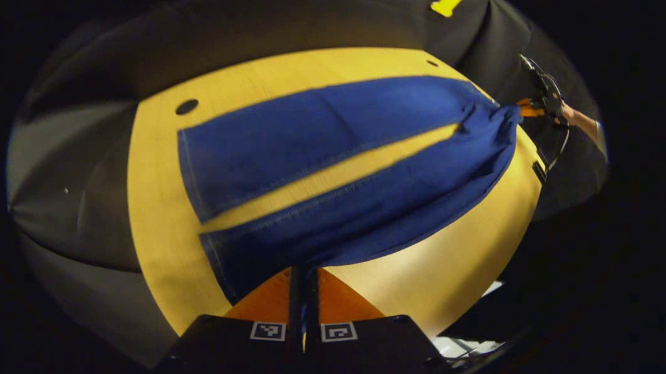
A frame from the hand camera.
Question: What's the camera's distance to point (160, 161)? Round it. Reply in plain English.
Answer: Relative to the camera, point (160, 161) sits at a depth of 24 cm.

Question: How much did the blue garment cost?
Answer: Can't tell from the photo.

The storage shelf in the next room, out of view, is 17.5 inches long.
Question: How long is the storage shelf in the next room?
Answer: The storage shelf is 17.5 inches long.

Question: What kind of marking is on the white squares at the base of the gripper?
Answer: They have black-and-white blocky marker patterns, like small printed codes.

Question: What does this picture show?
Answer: A wide-angle view from a gripper shows blue pants laid out on a yellowish wooden table with dark material around it, while a hand wearing a device holds the far end of the pants.

